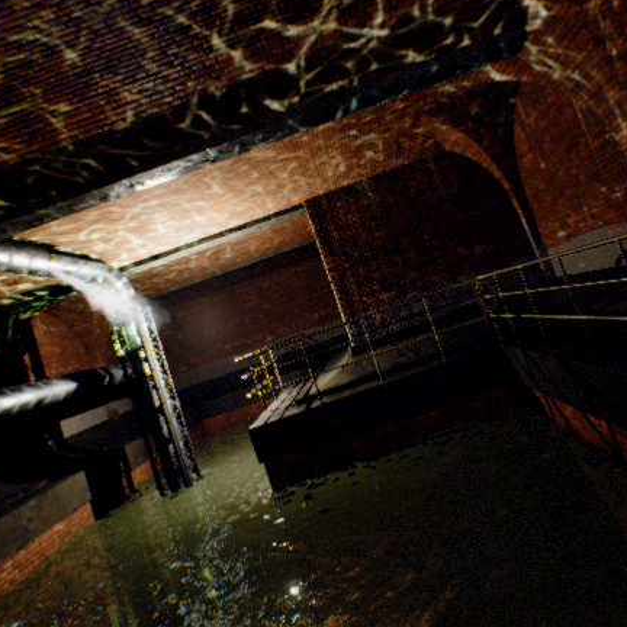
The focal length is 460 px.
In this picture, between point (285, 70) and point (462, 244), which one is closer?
point (285, 70)

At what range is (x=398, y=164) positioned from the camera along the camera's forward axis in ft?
36.0

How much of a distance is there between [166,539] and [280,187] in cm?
1069

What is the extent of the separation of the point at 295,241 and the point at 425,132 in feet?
23.6

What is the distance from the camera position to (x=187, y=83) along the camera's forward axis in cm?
543

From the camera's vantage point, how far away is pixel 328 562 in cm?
904

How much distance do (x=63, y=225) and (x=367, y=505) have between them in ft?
25.3

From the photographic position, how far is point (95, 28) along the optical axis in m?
4.29

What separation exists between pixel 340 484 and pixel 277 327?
12.9m

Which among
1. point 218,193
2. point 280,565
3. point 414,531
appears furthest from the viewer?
point 280,565

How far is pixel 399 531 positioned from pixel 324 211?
710 cm

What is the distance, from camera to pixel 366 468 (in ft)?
29.4

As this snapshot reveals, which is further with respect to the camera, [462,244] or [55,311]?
[55,311]

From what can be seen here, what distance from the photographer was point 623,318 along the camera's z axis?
4.33 meters

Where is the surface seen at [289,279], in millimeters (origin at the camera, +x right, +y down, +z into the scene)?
(-1076, -1657, 21426)

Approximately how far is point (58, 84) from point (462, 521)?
362 inches

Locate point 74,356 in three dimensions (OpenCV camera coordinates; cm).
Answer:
(-816, 139, 1638)

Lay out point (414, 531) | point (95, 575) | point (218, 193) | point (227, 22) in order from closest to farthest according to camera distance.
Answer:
point (227, 22), point (414, 531), point (218, 193), point (95, 575)

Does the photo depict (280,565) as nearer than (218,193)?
No

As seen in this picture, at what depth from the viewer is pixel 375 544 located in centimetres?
896

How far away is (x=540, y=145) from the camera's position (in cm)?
904

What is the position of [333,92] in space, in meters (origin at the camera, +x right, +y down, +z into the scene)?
(0.28, -3.12, 6.28)

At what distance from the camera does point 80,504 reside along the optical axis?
11047mm
